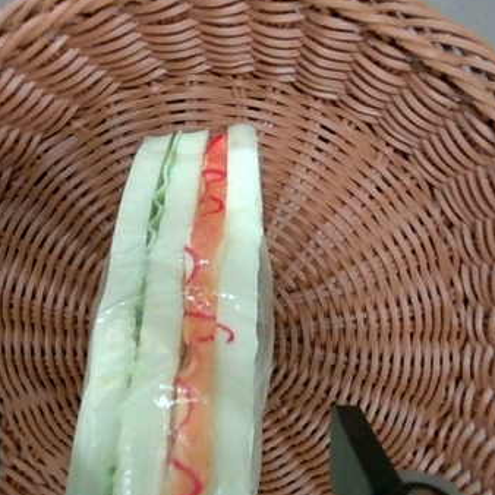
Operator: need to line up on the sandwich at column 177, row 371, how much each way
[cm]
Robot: 0.3 cm right, 1.4 cm up
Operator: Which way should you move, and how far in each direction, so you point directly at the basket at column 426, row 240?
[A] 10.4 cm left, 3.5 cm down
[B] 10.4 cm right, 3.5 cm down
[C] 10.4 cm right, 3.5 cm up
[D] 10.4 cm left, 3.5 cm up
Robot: [C]
